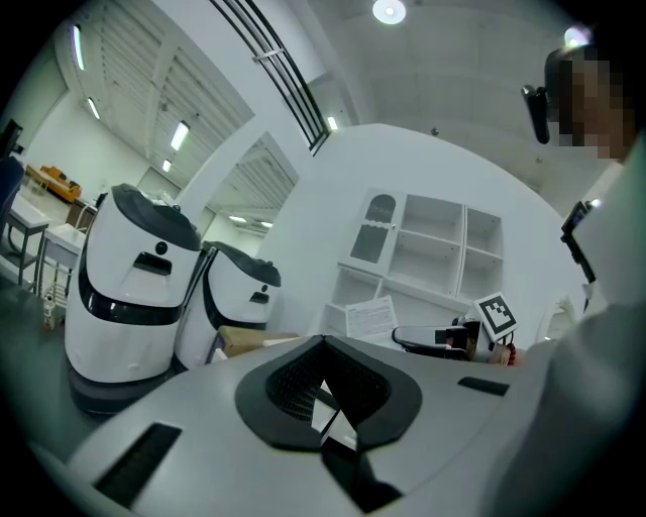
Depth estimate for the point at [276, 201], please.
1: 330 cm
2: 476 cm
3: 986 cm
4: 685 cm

1

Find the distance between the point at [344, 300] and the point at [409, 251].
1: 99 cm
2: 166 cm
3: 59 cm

3

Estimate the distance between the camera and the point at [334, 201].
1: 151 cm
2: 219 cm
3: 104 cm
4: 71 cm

1

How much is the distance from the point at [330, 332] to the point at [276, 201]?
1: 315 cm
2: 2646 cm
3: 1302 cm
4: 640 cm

1

